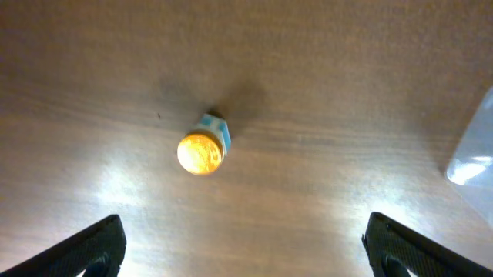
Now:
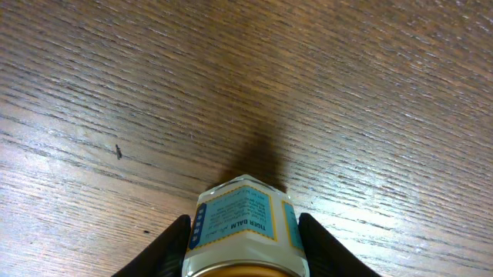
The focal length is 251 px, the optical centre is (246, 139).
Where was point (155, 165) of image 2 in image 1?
[172, 119]
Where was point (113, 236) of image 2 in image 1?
[163, 157]
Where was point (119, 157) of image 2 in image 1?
[159, 118]
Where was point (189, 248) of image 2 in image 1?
on the gripper
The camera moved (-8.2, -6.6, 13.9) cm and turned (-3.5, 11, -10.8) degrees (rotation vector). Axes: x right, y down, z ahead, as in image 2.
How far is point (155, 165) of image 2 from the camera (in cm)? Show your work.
Match in image 1: (172, 119)
Lens distortion: small
With the camera's turn undone = (172, 119) rotated by (3.5, -11, 10.8) degrees = (122, 82)
Parallax in y = 82 − 165 = -83 px
Pixels from centre = 82 − 139 = -57 px
Depth = (focal length × move down − pixels from centre × move ahead) ÷ parallax = (251 × (-6.6) − (-57) × 13.9) ÷ (-83) = (-1656.6 − (-792.3)) ÷ (-83) = -864.3 ÷ (-83) = 10.4 cm
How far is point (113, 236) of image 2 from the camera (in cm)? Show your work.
Match in image 1: (163, 157)
Lens distortion: small
With the camera's turn undone = (163, 157) rotated by (3.5, -11, 10.8) degrees = (105, 121)
Parallax in y = 121 − 236 = -115 px
Pixels from centre = 121 − 139 = -18 px
Depth = (focal length × move down − pixels from centre × move ahead) ÷ parallax = (251 × (-6.6) − (-18) × 13.9) ÷ (-115) = (-1656.6 − (-250.2)) ÷ (-115) = -1406.4 ÷ (-115) = 12.2 cm
